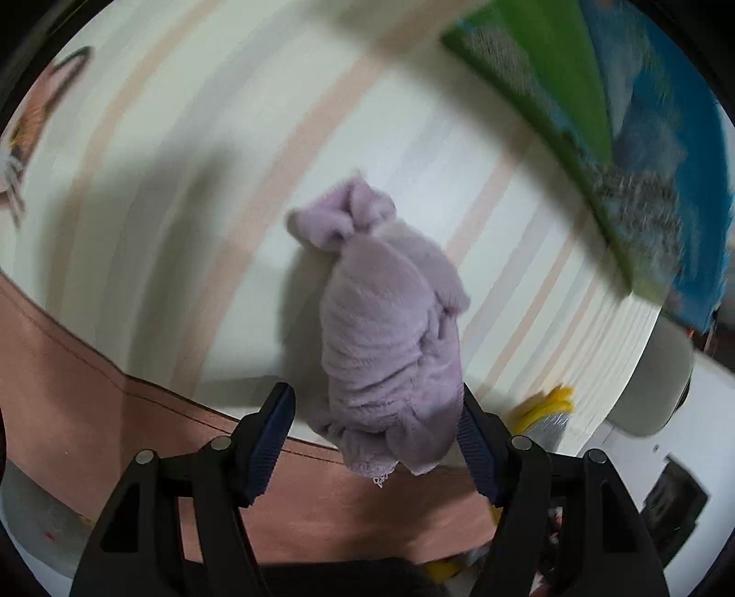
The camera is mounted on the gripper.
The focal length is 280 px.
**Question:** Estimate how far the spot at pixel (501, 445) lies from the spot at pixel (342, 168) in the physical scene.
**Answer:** about 10.2 cm

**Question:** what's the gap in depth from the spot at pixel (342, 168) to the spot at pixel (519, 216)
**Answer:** about 3.0 cm

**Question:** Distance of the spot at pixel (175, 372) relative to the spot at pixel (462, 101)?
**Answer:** about 15.6 cm

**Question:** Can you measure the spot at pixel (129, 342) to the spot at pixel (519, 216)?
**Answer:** about 17.4 cm

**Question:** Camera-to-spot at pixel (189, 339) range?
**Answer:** about 8.6 cm

